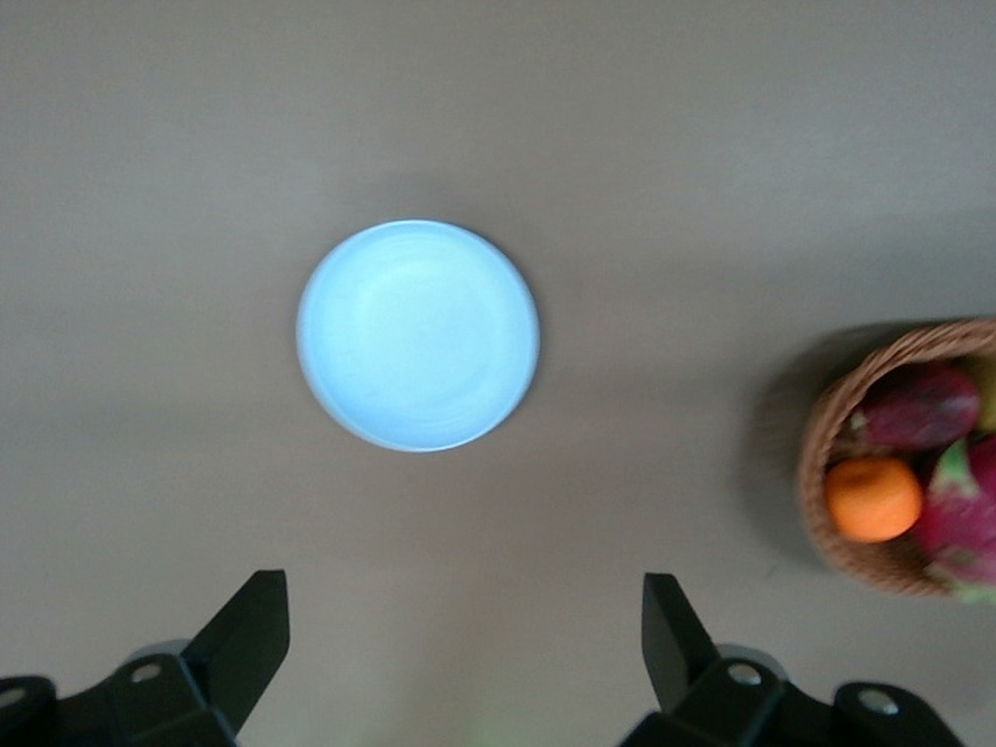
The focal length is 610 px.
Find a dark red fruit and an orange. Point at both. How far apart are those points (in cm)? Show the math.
Dark red fruit: pixel (920, 406), depth ≈ 47.5 cm
Orange: pixel (872, 498), depth ≈ 49.9 cm
Difference across the image ≈ 8.1 cm
Depth difference = 49.9 − 47.5 = 2.4 cm
Distance = √(difference across the image² + depth difference²) = √(8.1² + 2.4²) = 8.4 cm
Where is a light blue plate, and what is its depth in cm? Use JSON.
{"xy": [416, 335], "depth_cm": 52.9}
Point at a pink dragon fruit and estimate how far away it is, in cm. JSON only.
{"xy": [965, 505], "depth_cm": 47.6}
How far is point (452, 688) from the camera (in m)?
0.625
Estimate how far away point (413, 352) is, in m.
0.532
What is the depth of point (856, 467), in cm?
51.8
